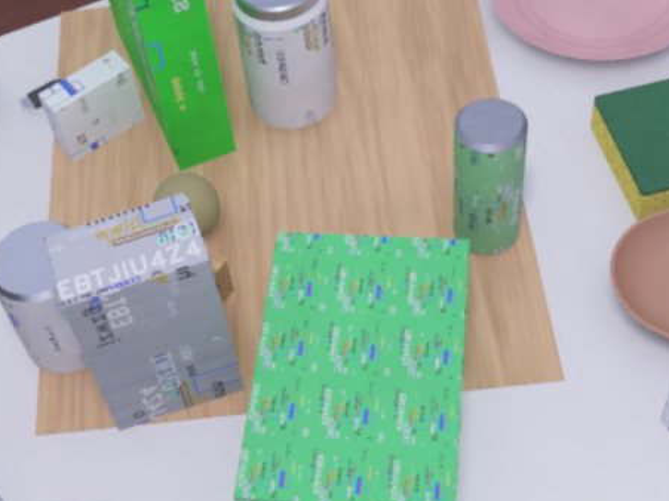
Question: The box at [358, 390] or the spot at [555, 46], which one's closer?
Answer: box at [358, 390]

Question: The spot at [177, 61] or the spot at [141, 92], which one's closer?
Answer: spot at [177, 61]

Question: The spot at [527, 212] or the spot at [321, 378], which one's closer?
Answer: spot at [321, 378]

Question: The jar at [285, 37] or the spot at [340, 414], which one's closer?
Answer: spot at [340, 414]

